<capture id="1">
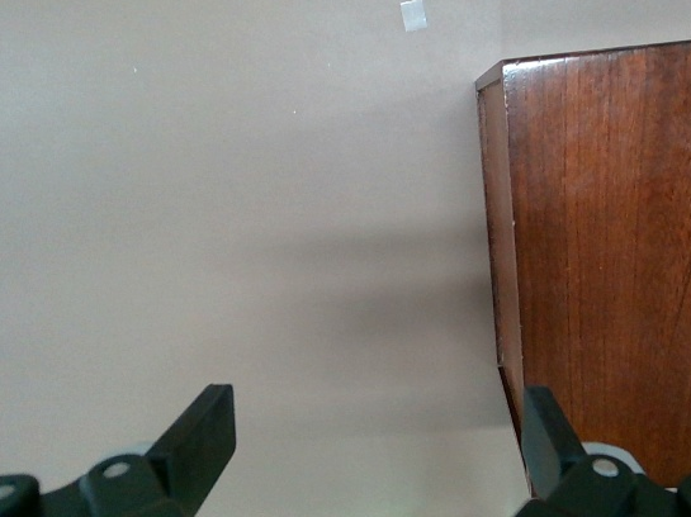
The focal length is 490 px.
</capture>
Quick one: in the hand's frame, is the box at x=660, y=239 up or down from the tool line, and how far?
Just 1.2 inches up.
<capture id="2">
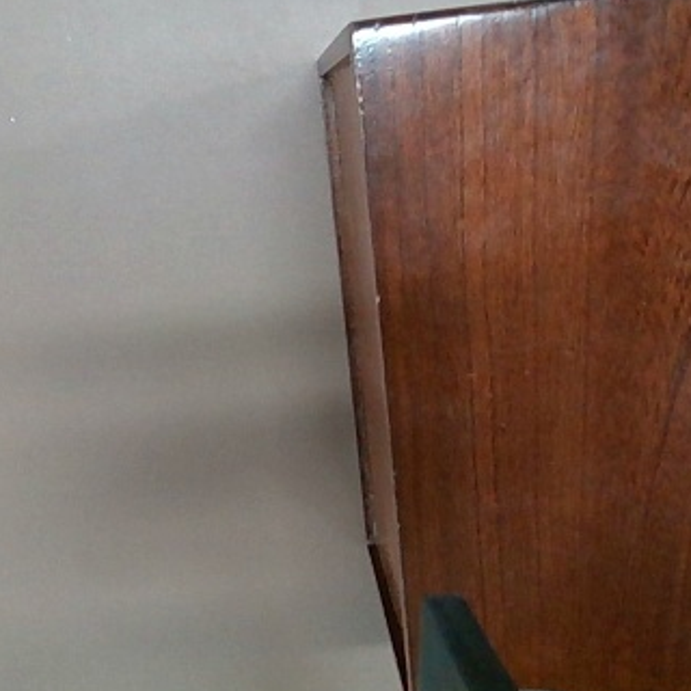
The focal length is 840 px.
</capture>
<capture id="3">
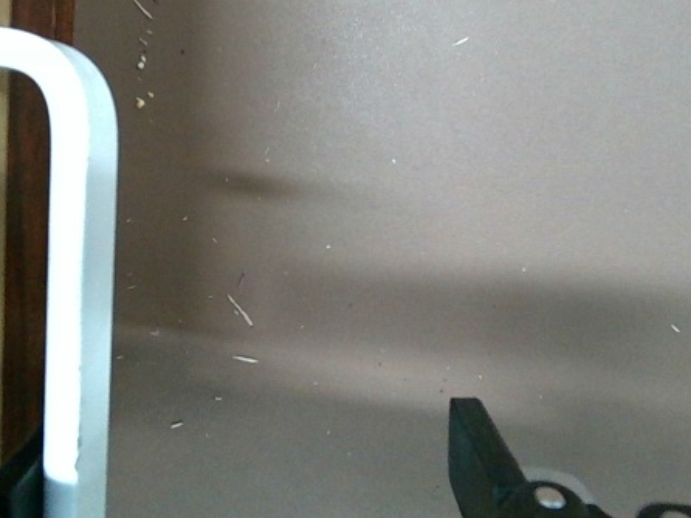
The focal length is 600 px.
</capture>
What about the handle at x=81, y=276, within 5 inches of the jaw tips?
Yes.
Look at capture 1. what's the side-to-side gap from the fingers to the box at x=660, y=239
Estimate: 7.5 inches to the right.
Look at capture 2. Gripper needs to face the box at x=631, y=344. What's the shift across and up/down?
Move the gripper 7.2 inches to the right and 1.2 inches up.
